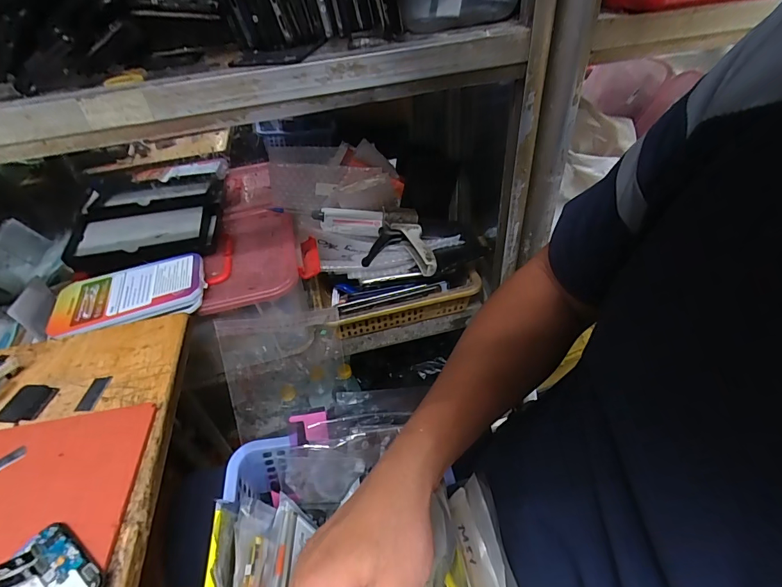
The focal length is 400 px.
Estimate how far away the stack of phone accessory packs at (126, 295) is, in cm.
50.3
